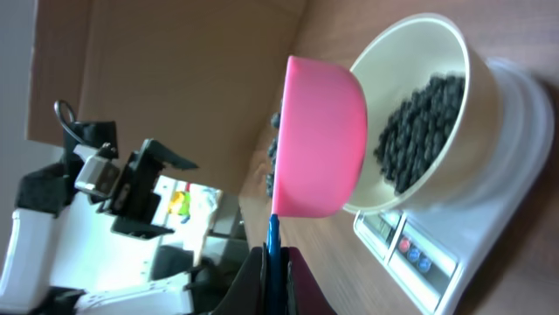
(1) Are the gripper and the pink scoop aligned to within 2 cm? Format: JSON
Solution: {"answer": false}
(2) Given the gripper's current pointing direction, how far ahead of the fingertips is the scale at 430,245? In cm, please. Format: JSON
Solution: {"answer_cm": 12.7}
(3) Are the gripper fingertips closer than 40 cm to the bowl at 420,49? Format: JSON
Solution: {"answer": true}
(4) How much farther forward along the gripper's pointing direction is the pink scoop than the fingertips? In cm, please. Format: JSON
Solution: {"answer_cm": 3.2}
